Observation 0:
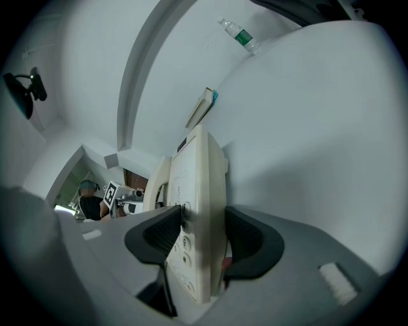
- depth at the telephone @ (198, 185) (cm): 9.1
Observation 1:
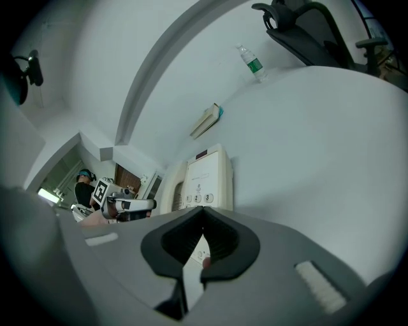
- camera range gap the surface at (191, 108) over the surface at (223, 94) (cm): 11.7
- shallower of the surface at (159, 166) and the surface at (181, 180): surface at (181, 180)
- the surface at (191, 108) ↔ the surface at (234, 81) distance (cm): 45.9
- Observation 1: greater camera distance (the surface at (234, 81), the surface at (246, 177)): surface at (234, 81)
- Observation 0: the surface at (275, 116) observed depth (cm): 11.1
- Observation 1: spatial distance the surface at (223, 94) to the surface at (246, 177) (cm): 85.4
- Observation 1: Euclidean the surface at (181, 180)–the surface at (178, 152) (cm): 64.9
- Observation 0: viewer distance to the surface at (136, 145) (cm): 127.7
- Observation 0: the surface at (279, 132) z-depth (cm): 9.9
